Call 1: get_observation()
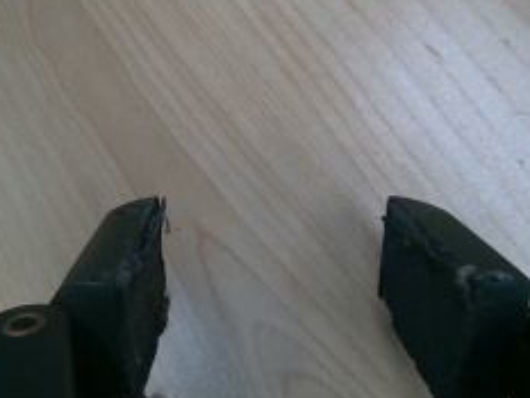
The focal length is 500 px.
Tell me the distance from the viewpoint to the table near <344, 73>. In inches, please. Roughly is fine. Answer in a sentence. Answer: Looking through the camera, the table near <344, 73> is about 6 inches away.
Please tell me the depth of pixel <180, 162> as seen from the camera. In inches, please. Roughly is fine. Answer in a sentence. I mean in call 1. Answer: From where the picture was taken, pixel <180, 162> is about 6 inches away.
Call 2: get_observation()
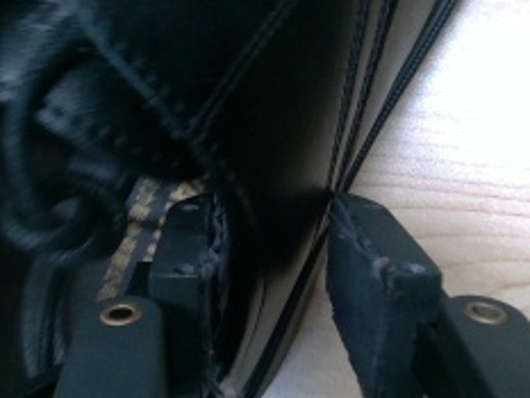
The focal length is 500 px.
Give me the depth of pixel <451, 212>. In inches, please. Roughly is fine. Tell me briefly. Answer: The photo places pixel <451, 212> at a depth of 6 inches.
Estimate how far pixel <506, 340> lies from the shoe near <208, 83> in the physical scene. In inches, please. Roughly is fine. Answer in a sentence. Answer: The distance of the shoe near <208, 83> from pixel <506, 340> is about 2 inches.
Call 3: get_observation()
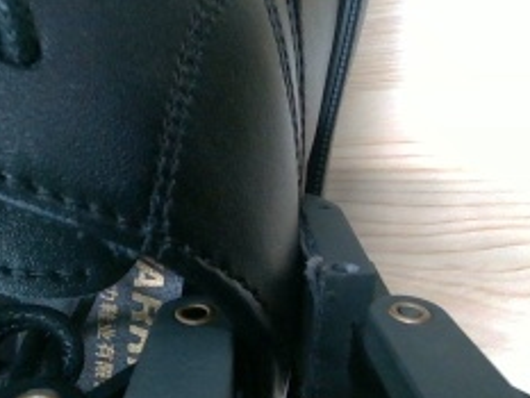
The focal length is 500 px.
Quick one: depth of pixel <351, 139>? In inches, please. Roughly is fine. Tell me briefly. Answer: The z-distance from the camera to pixel <351, 139> is 8 inches.
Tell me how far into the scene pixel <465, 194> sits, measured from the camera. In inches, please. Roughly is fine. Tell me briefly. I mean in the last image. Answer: In camera coordinates, pixel <465, 194> has a depth of 7 inches.
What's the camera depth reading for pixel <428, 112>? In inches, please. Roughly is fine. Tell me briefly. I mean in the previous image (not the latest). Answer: Looking through the camera, pixel <428, 112> is about 6 inches away.
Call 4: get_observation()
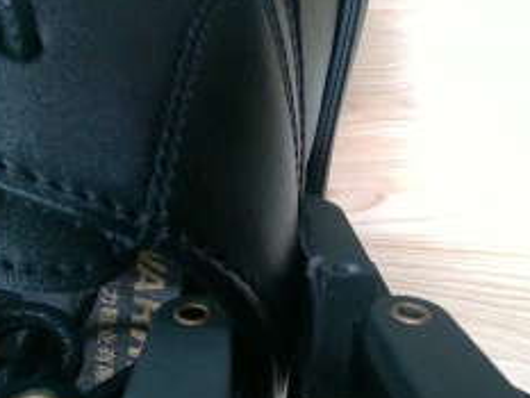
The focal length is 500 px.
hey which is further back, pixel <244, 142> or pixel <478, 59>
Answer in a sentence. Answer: Of pixel <244, 142> and pixel <478, 59>, the more remote from the camera is pixel <478, 59>.
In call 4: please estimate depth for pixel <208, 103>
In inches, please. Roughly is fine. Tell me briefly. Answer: The camera is separated from pixel <208, 103> by 3 inches.
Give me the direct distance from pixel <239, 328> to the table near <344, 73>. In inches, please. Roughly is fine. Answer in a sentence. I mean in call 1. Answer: Going straight from pixel <239, 328> to the table near <344, 73> covers 3 inches.
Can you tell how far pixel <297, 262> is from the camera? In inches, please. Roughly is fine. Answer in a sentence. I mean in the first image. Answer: The estimated depth of pixel <297, 262> from the camera is 5 inches.
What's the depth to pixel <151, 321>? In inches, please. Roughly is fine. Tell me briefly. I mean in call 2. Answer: In camera coordinates, pixel <151, 321> has a depth of 3 inches.
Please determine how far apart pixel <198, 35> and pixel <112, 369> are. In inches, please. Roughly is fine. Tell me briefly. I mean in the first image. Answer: The distance separating pixel <198, 35> and pixel <112, 369> is roughly 5 inches.
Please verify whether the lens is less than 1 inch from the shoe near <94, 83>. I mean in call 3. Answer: No
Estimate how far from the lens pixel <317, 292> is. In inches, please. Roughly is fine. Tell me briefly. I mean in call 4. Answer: Pixel <317, 292> lies at roughly 3 inches from the camera.
